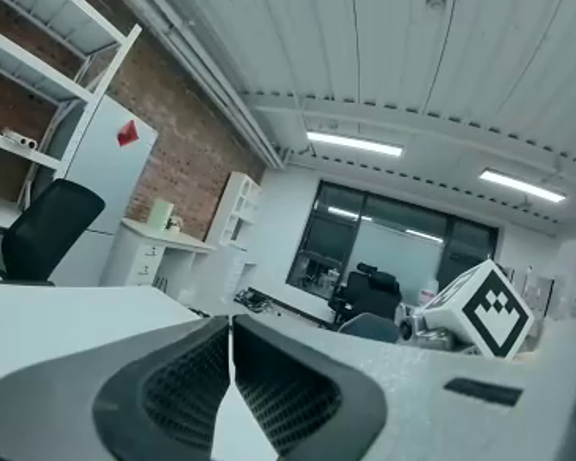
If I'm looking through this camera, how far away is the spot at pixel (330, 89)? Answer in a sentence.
The camera is separated from the spot at pixel (330, 89) by 2560mm.
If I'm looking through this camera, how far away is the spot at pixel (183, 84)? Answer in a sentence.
The camera is separated from the spot at pixel (183, 84) by 2236mm.
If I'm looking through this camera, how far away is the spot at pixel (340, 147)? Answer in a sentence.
The camera is separated from the spot at pixel (340, 147) by 4053mm.
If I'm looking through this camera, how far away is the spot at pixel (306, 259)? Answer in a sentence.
The camera is separated from the spot at pixel (306, 259) by 4850mm.
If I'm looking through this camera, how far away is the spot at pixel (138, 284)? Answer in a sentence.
The camera is separated from the spot at pixel (138, 284) by 1854mm.
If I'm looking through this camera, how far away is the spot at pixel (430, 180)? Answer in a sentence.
The camera is separated from the spot at pixel (430, 180) by 4085mm.
